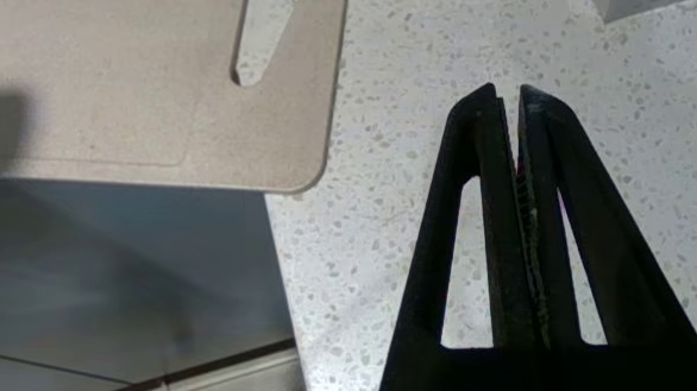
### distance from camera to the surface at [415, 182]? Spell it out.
Thirty-four centimetres.

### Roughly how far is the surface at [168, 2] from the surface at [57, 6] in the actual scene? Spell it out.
Five centimetres.

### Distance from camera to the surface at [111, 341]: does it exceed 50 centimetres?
Yes.

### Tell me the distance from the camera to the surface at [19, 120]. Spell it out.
Thirty-seven centimetres.

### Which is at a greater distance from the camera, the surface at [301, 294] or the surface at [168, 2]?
The surface at [168, 2].

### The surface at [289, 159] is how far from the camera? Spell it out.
Thirty-four centimetres.

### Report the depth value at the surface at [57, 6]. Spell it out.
Thirty-eight centimetres.

